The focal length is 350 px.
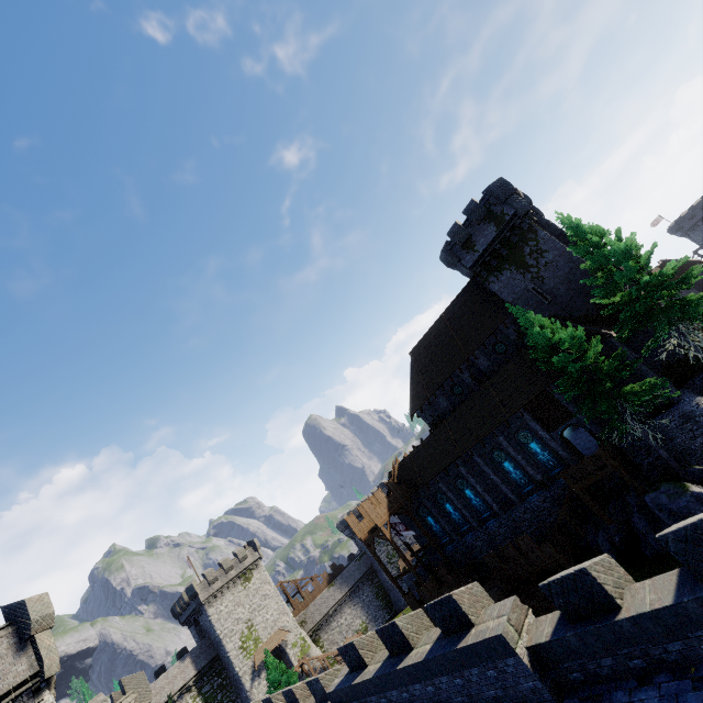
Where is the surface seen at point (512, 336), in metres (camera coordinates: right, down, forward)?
(13.94, -1.28, 30.45)

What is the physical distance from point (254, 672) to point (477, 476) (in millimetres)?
41706

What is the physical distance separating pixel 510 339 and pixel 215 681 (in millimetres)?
56422

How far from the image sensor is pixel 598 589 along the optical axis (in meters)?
7.72

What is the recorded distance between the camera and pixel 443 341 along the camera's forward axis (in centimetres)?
3634

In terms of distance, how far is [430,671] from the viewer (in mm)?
10461

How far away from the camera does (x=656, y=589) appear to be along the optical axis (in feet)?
23.9

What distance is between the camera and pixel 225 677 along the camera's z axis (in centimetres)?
4672

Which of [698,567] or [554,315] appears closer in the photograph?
[698,567]

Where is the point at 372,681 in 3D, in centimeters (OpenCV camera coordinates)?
(74, 1146, 1220)

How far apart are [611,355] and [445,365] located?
14.3 meters

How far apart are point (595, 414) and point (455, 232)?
1830 centimetres

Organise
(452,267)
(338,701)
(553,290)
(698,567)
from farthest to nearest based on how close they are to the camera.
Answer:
(452,267) → (553,290) → (338,701) → (698,567)

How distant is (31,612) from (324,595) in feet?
160

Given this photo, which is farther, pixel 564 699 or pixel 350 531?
pixel 350 531

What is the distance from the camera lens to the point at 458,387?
114 feet

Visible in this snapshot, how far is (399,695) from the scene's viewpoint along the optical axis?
453 inches

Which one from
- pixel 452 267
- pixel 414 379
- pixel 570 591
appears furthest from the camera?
pixel 414 379

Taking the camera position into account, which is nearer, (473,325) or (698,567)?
(698,567)

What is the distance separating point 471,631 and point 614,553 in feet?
71.1

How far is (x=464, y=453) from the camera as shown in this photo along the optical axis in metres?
31.6

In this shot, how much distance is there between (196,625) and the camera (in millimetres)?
51469

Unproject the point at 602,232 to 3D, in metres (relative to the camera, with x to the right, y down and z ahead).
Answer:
(15.37, -7.30, 21.53)
